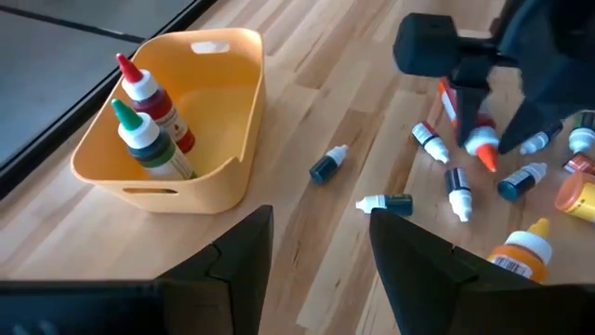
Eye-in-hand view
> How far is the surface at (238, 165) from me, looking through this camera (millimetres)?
257 millimetres
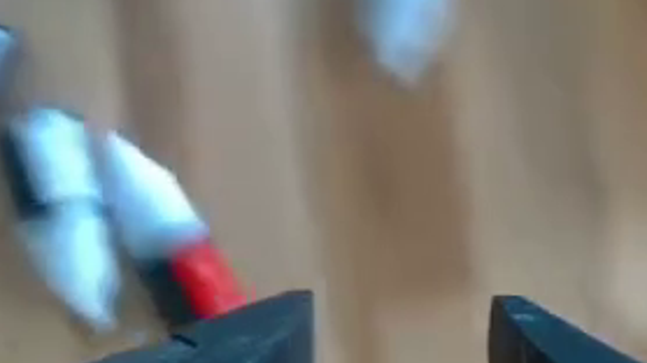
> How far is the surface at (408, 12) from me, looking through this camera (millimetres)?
186 millimetres
